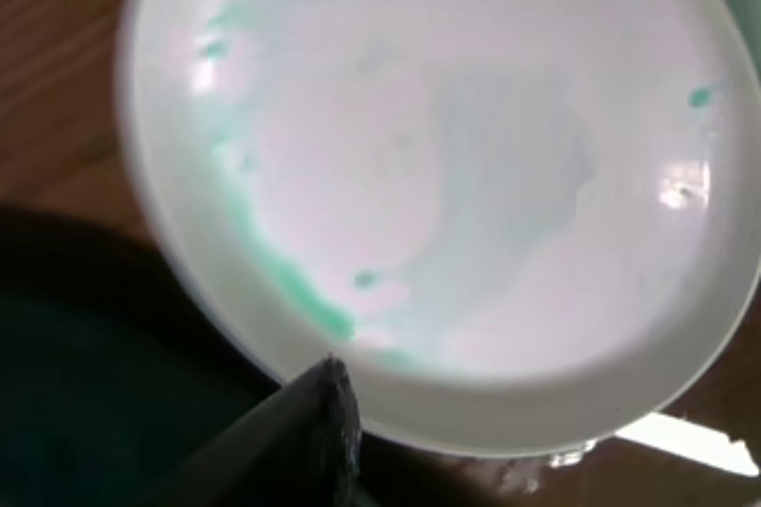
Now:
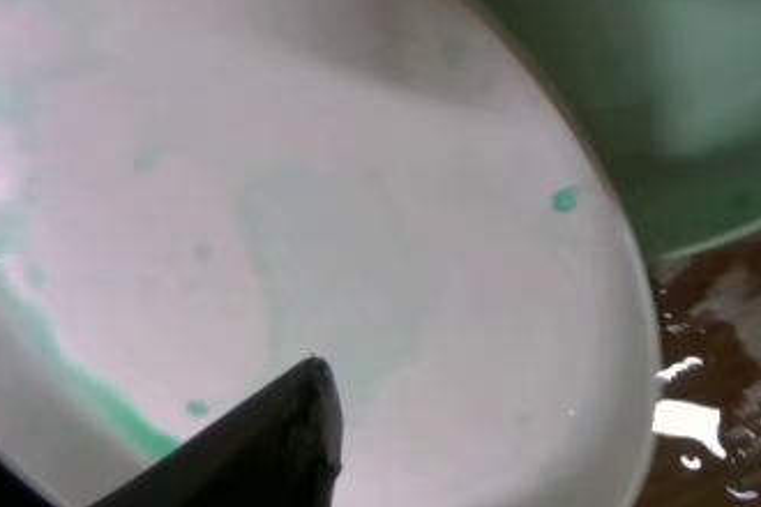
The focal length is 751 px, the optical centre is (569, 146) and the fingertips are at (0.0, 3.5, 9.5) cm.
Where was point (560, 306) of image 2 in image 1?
[679, 187]
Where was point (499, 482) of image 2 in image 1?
[613, 335]
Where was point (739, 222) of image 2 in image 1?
out of view
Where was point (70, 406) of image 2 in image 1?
[255, 277]
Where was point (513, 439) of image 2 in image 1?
[629, 298]
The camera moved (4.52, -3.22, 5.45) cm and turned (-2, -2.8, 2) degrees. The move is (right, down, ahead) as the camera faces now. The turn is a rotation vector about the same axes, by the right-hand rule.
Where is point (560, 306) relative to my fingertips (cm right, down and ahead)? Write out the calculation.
In image 1: (679, 187)
Lens distortion: small
Corrected for the turn = (679, 187) rotated by (2, 2.8, -2) degrees = (718, 156)
Parallax in x = 718 − 560 = 158 px
Pixels from centre = 718 − 569 = 149 px
Depth = (focal length × move right − pixels from centre × move ahead) / parallax = (751 × 4.52 − 149 × 5.45) / 158 = (3394.52 − 812.05) / 158 = 2582.47 / 158 = 16.3 cm
Right of the camera = (x − centre x) × depth / focal length = (560 − 569) × 16.3 / 751 = -0.2 cm
Down from the camera = (y − centre y) × depth / focal length = (306 − 146) × 16.3 / 751 = 3.5 cm
From the fingertips = (right, down, depth) − fingertips = (-0.2, 3.5, 16.3) − (0.0, 3.5, 9.5) = (-0.2, 0.0, 6.8) cm
Between the fingers? no
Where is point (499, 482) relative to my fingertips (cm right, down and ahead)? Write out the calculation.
In image 1: (613, 335)
Lens distortion: small
Corrected for the turn = (613, 335) rotated by (2, 2.8, -2) degrees = (656, 306)
Parallax in y = 306 − 482 = -176 px
Pixels from centre = 306 − 146 = 160 px
Depth = (focal length × move down − pixels from centre × move ahead) / parallax = (751 × (-3.22) − 160 × 5.45) / (-176) = (-2418.22 − 872) / (-176) = -3290.22 / (-176) = 18.7 cm
Right of the camera = (x − centre x) × depth / focal length = (499 − 569) × 18.7 / 751 = -1.7 cm
Down from the camera = (y − centre y) × depth / focal length = (482 − 146) × 18.7 / 751 = 8.4 cm
From the fingertips = (right, down, depth) − fingertips = (-1.7, 8.4, 18.7) − (0.0, 3.5, 9.5) = (-1.7, 4.9, 9.2) cm
Between the fingers? no
